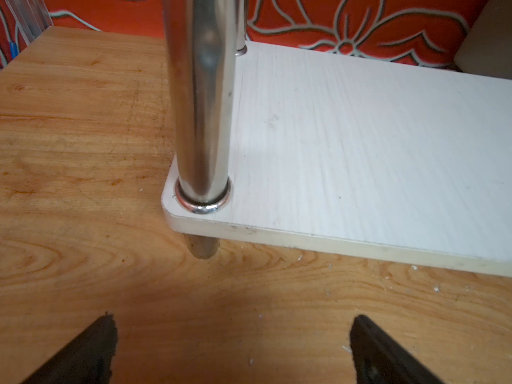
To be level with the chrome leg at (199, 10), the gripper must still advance 1.7cm.
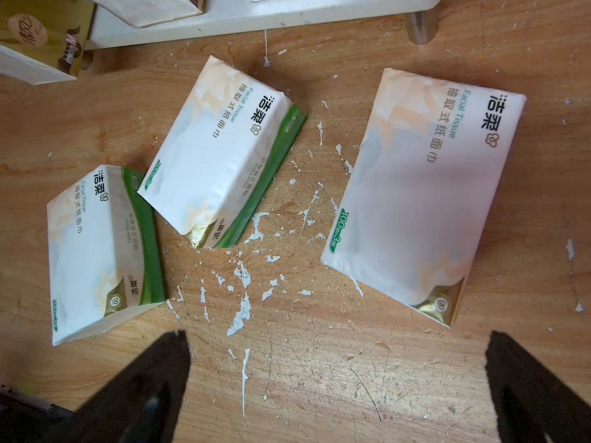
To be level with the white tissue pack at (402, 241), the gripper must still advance 8.4cm.
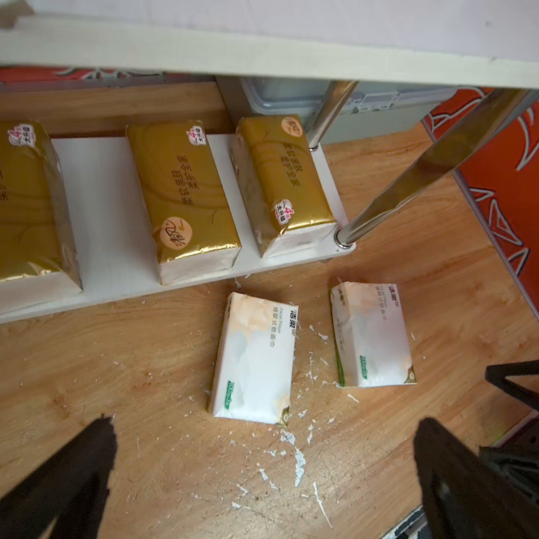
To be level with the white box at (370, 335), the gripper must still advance 25.6cm.
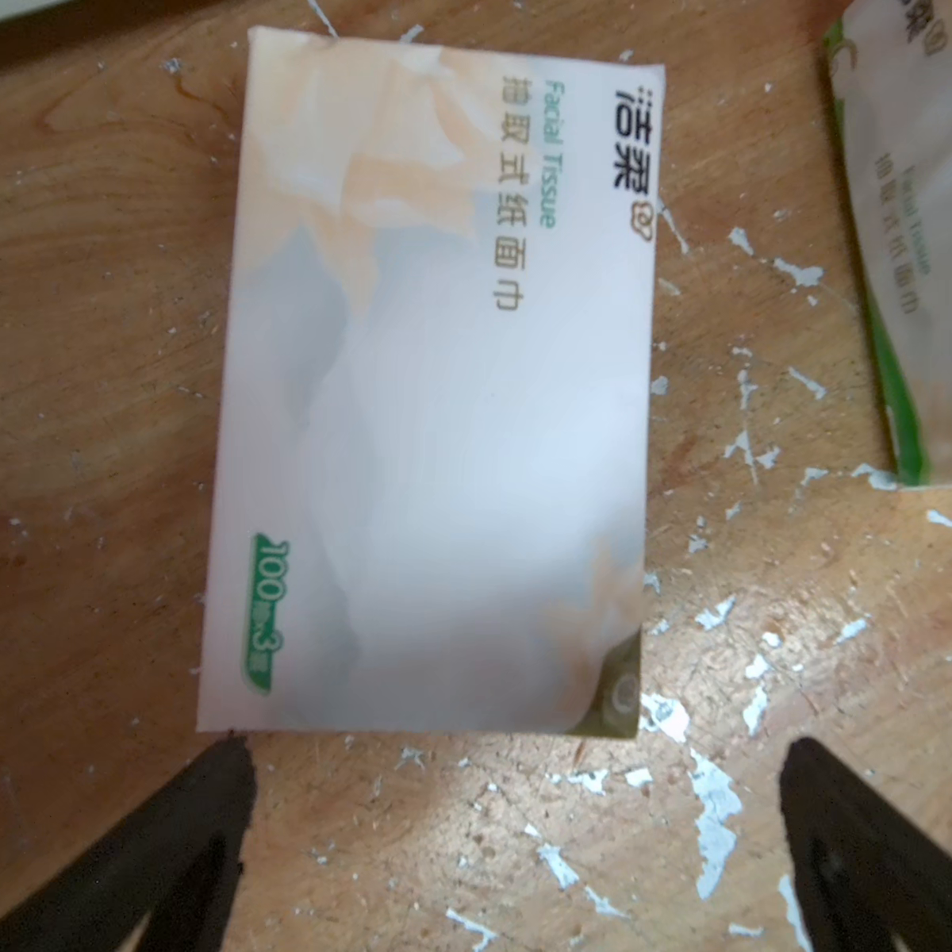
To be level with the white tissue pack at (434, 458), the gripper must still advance 2.7cm.
